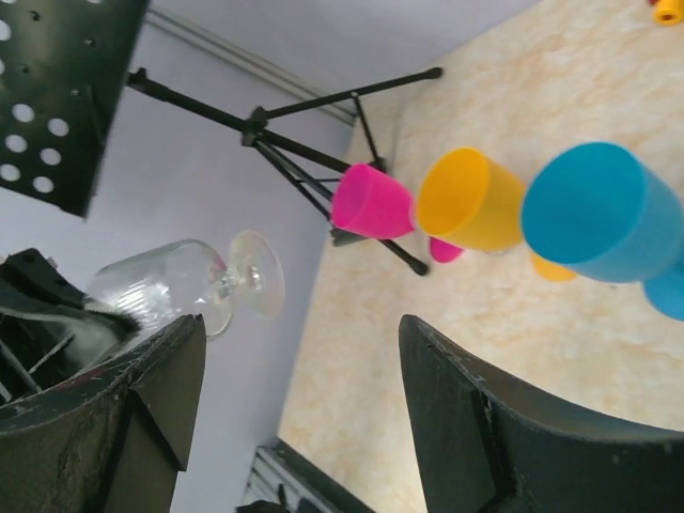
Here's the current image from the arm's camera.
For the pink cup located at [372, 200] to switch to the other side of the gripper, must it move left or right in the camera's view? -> Left
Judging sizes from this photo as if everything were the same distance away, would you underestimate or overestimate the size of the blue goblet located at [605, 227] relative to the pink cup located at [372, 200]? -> Overestimate
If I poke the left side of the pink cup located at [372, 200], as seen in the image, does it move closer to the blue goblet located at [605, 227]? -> Yes
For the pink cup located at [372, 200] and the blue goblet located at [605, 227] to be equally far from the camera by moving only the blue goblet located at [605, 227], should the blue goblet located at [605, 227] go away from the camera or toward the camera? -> Away from the camera
